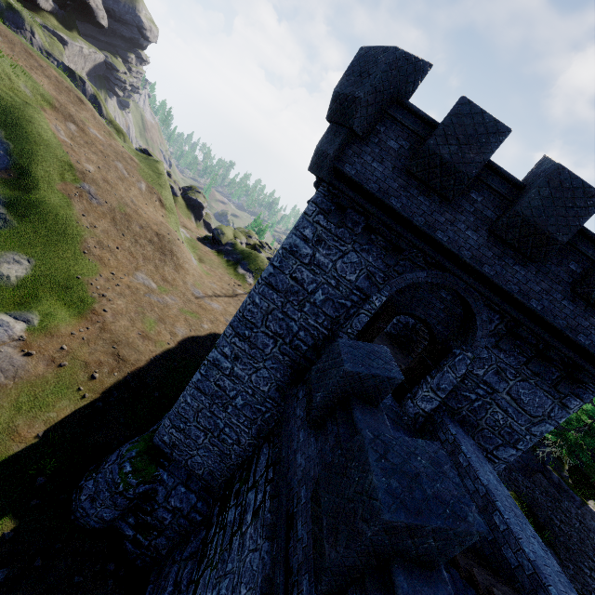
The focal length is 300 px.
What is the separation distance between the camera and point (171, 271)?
1106 inches

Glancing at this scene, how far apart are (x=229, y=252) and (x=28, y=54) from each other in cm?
3054

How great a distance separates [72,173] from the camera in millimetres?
26250

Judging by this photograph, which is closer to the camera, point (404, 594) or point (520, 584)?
point (404, 594)

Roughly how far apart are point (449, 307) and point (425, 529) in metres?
7.41

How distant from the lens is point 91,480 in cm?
1148

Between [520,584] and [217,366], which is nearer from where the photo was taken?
[520,584]

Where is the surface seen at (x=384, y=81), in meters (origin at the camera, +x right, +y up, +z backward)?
(2.03, 5.05, -6.95)

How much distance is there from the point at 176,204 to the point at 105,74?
46952mm

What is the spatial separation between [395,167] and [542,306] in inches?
205

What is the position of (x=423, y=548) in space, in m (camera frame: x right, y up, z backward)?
(1.58, -3.15, -3.73)

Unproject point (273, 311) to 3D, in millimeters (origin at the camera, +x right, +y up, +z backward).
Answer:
(-777, -472, -9750)

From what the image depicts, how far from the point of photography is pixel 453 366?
8.88 m

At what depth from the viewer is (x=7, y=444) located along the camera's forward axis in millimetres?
11750

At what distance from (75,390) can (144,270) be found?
43.3 feet

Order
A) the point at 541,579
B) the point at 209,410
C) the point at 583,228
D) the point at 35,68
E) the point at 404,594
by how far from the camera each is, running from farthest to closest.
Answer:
the point at 35,68 → the point at 209,410 → the point at 583,228 → the point at 541,579 → the point at 404,594

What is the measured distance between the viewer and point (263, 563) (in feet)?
22.3

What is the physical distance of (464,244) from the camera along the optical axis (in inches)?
304

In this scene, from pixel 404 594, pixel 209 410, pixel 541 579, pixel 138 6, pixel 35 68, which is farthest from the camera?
pixel 138 6

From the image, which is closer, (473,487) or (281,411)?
(473,487)

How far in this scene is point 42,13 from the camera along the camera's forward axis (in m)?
54.5

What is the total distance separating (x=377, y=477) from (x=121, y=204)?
32.4m

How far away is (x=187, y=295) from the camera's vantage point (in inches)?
1064
